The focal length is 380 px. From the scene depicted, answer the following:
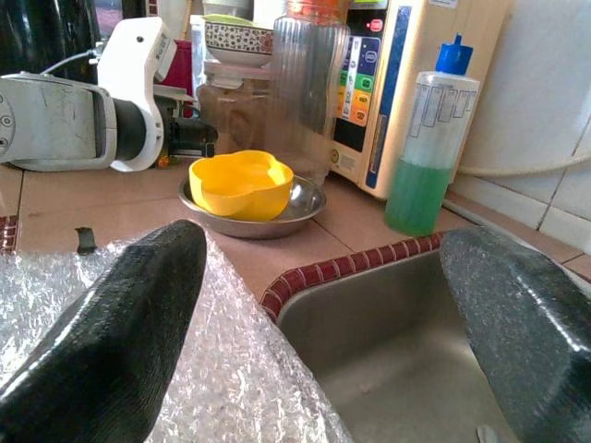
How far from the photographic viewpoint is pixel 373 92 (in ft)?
1.435

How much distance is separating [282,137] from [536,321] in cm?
47.2

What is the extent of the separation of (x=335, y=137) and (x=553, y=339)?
466 mm

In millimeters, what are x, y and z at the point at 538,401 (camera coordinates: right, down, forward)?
(42, 32, 64)

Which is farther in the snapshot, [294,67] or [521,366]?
[294,67]

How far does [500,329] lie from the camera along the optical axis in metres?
0.074

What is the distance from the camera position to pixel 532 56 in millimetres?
454

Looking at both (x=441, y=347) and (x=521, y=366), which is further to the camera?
(x=441, y=347)

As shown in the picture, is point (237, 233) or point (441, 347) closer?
point (237, 233)

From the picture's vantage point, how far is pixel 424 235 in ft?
1.388

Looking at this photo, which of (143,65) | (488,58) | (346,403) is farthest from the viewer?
(488,58)

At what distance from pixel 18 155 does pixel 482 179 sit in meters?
0.525

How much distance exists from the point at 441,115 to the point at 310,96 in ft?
0.584

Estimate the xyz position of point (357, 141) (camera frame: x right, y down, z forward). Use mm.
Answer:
(78, -93, 472)

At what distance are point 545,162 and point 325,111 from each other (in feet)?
0.917

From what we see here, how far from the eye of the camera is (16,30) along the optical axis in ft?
1.395

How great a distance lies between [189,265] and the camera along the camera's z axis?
8.8 cm

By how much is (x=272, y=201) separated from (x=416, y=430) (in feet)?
0.899

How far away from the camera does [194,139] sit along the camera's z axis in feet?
1.222

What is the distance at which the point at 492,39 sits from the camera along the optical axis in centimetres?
44.5

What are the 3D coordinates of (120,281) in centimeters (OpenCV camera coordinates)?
(-3.1, 1.2, 6.6)

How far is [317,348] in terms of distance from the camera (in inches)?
14.62

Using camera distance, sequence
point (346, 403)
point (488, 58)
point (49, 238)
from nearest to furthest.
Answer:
1. point (49, 238)
2. point (346, 403)
3. point (488, 58)
